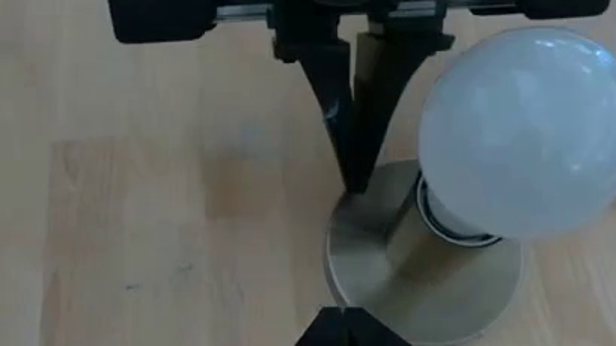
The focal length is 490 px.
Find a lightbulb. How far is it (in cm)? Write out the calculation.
Location: (532, 127)
Edge pixels: (530, 29), (530, 238)
Apparent span = 238 - 29 = 209 px
Real span ≈ 5.5 cm
Distance from the camera = focal length * real span / apparent span = 490 * 5.5 / 209 = 12.9 cm
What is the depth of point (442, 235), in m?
0.194
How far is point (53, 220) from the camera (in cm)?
27.2
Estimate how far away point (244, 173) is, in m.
0.281
